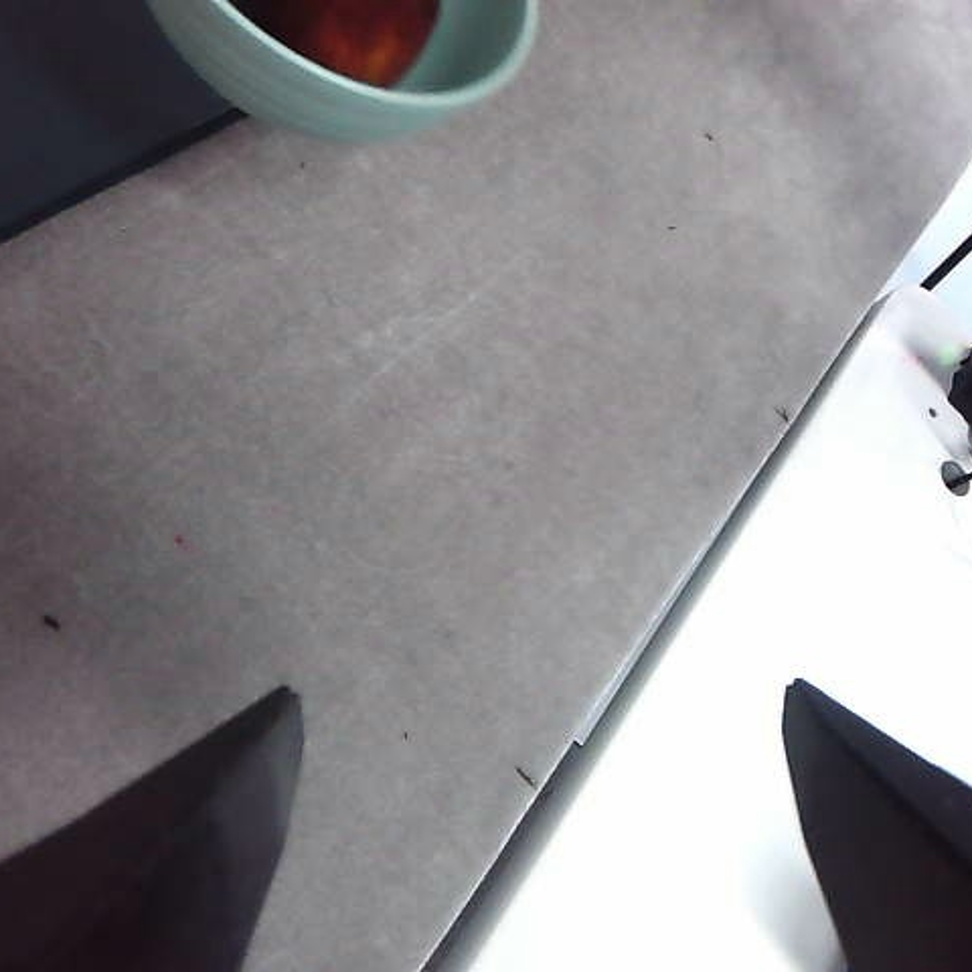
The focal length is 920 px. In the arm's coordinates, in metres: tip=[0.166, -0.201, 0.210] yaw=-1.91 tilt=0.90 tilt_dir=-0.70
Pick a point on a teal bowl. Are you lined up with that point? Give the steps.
Teal bowl: at (312, 90)
Going straight down, the gripper lands at: (299, 845)
Error right in the picture ≈ -0.036 m
Error up in the picture ≈ 0.201 m
Picture right, in the arm's axes = (cos(yaw), sin(yaw)) = (cos(-1.91), sin(-1.91)) = (-0.333, -0.943)
Picture up, in the arm's axes = (-sin(yaw), cos(yaw)) = (0.943, -0.333)
Move = error right × picture right + error up × picture up = -0.036 × (-0.333, -0.943) + 0.201 × (0.943, -0.333) = (0.202, -0.033) m
Goal = tip + move = (0.166, -0.201) + (0.202, -0.033) = (0.368, -0.234) m
Length of the move = √(0.202² + (-0.033)²) = 0.205 m
Lined up (within 0.02 m)? 0.205 ≥ 0.02, so no
